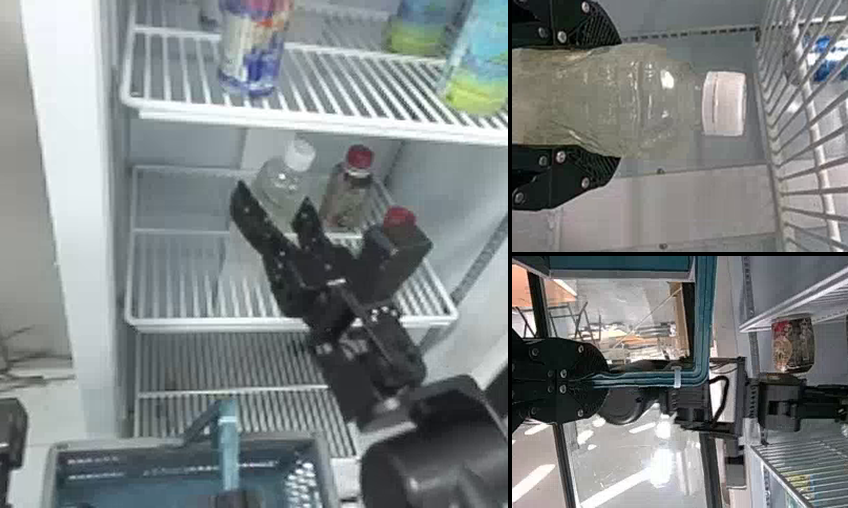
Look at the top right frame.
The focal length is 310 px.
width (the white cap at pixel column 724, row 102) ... 2 cm
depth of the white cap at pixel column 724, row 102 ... 14 cm
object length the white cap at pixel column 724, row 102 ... 3 cm
